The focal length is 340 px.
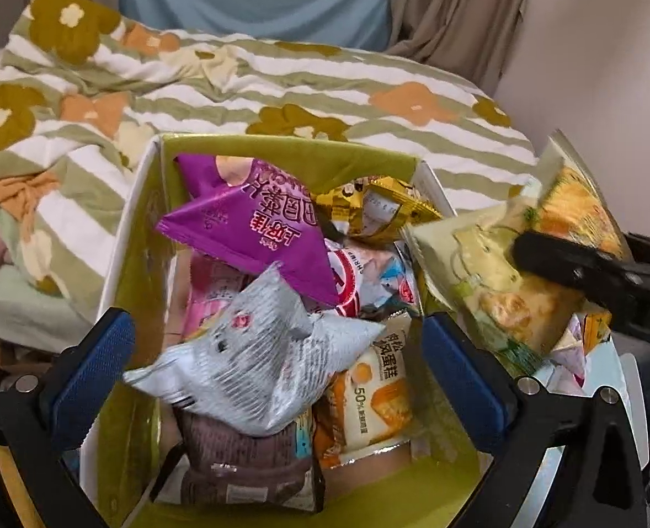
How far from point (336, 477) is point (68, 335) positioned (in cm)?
55.7

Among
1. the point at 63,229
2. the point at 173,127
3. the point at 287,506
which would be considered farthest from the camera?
the point at 173,127

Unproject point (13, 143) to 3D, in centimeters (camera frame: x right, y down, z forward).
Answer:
(-65.6, -23.3, 45.9)

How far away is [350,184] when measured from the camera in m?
0.302

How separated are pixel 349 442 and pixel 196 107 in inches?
30.92

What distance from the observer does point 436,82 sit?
97.7 centimetres

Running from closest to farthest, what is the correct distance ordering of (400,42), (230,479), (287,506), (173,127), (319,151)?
(230,479)
(287,506)
(319,151)
(173,127)
(400,42)

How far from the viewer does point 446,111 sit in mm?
926

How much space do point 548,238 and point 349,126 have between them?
73.3 cm

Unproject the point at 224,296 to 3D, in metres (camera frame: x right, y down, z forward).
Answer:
(-0.073, 0.024, 0.241)

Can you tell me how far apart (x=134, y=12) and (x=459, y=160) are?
1.361 m

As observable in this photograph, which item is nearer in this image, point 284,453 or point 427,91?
point 284,453

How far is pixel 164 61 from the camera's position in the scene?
0.715 meters

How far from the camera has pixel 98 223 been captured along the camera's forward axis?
457mm

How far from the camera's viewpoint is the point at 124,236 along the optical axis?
18.5cm

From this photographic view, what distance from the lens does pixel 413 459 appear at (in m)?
0.262

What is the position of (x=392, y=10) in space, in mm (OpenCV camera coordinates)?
(311, -999, 1077)

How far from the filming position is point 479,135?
91.5 cm

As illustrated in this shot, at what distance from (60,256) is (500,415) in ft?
1.890

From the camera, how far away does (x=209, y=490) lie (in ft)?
0.542

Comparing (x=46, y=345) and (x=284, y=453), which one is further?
(x=46, y=345)
